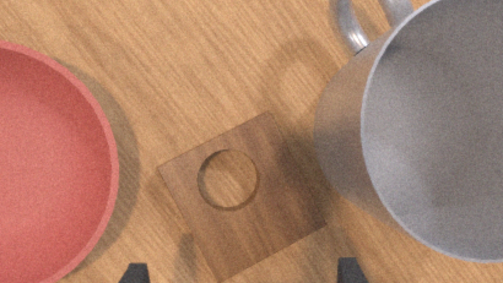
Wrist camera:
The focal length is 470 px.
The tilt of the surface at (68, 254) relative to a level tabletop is 60 degrees.
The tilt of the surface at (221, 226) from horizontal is 0 degrees.
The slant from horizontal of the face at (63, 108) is 40 degrees.
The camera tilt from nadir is 5 degrees.
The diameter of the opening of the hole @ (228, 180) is 2.8 cm.
